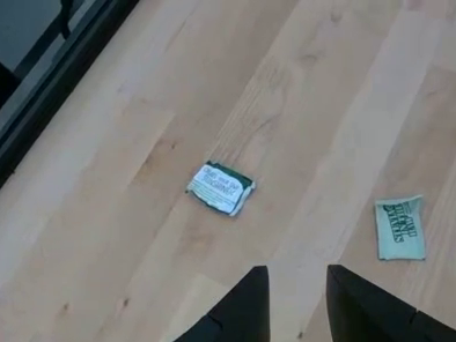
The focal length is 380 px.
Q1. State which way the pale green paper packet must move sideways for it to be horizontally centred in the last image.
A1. left

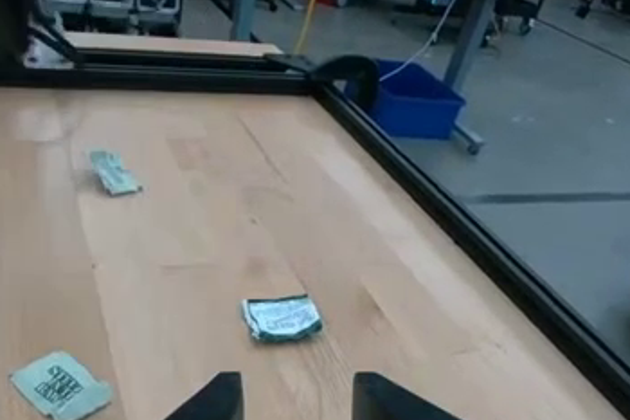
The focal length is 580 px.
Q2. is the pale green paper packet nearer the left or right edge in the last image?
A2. left

